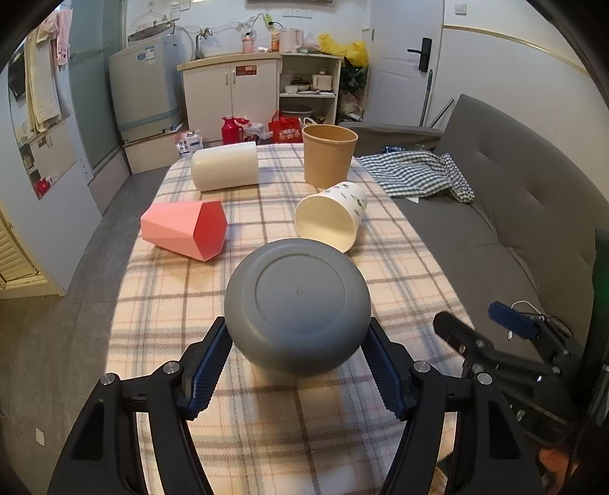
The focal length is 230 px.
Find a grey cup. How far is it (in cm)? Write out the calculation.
Position in the image: (297, 301)
Endpoints: (225, 291), (370, 321)
Size in pixels = sqrt((370 - 225)^2 + (321 - 291)^2) = 148 px
Actual size: about 6.8 cm
Distance from the camera = focal length * actual size / size in pixels = 230 * 6.8 / 148 = 10.6 cm
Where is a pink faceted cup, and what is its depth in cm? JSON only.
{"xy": [183, 230], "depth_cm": 21.1}
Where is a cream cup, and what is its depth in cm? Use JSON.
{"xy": [225, 166], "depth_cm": 31.2}
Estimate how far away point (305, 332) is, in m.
0.090
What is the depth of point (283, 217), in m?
0.312
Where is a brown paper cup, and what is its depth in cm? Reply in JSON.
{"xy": [328, 154], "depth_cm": 31.6}
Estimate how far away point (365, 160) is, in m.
0.866
